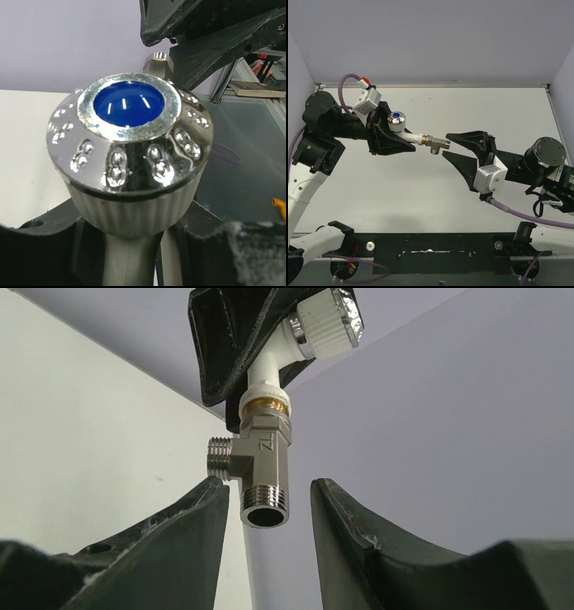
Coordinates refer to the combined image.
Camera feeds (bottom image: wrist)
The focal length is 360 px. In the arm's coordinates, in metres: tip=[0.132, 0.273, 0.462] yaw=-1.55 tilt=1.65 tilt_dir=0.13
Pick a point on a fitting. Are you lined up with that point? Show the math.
Fitting: at (263, 458)
Going straight down, the gripper lands at: (258, 486)
Gap right in the picture ≈ 0.000 m
Gap up in the picture ≈ 0.015 m
Picture right, in the arm's axes = (cos(yaw), sin(yaw)) = (cos(-1.55), sin(-1.55)) = (0.021, -1.000)
Picture up, in the arm's axes = (-sin(yaw), cos(yaw)) = (1.000, 0.021)
Move = gap right * picture right + gap up * picture up = 0.000 * (0.021, -1.000) + 0.015 * (1.000, 0.021) = (0.015, 0.000) m
Goal = tip + move = (0.132, 0.273) + (0.015, 0.000) = (0.147, 0.273) m
Length of the move = sqrt(0.015^2 + 0.000^2) = 0.015 m
Lined up (within 0.02 m)? 0.015 < 0.02, so yes
